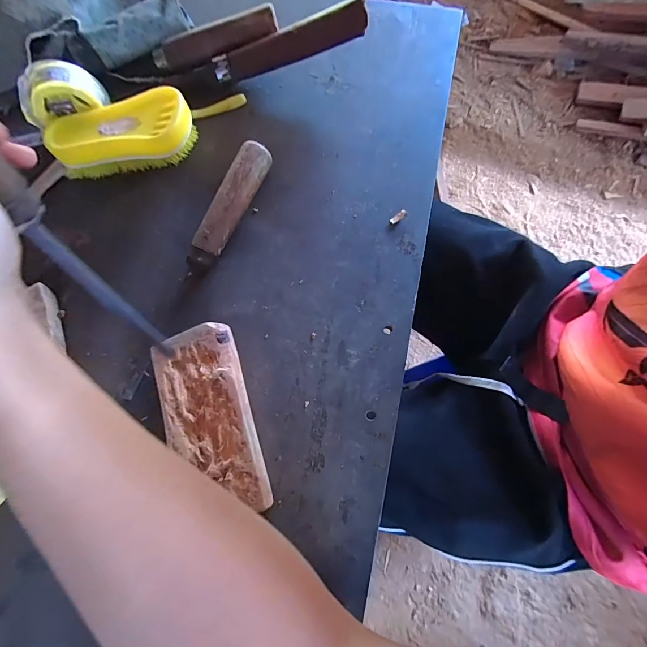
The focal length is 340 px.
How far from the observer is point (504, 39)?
1.330m

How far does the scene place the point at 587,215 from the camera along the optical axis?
1.123m

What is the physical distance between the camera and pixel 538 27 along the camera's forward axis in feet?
4.286

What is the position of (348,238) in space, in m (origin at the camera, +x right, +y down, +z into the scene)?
(0.022, -0.076, 0.308)

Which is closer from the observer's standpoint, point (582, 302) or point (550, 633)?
point (582, 302)

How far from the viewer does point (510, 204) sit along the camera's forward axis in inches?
44.94

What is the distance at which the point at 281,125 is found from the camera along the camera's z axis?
342mm

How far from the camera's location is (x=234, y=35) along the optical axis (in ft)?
1.105

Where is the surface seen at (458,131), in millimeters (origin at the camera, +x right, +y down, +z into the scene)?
(498, -706, 1267)

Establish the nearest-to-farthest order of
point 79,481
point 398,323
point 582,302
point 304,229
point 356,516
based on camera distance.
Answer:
point 79,481 < point 356,516 < point 398,323 < point 304,229 < point 582,302

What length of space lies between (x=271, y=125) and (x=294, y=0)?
0.204m

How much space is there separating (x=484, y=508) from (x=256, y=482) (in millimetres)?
262

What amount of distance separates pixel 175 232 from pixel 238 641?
297 mm

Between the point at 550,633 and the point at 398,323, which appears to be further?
the point at 550,633

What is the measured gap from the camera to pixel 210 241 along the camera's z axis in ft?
0.937

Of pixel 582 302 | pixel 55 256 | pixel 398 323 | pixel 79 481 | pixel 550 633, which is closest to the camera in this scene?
pixel 79 481

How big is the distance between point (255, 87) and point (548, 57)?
149.7cm

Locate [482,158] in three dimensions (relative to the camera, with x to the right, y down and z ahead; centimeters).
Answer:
(56.3, -58.7, 122.2)

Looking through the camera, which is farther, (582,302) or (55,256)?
(582,302)

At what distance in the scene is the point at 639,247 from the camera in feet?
3.540

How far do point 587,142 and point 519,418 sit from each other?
1263mm

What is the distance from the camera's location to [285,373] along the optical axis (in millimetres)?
275

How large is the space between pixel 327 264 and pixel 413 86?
219 millimetres
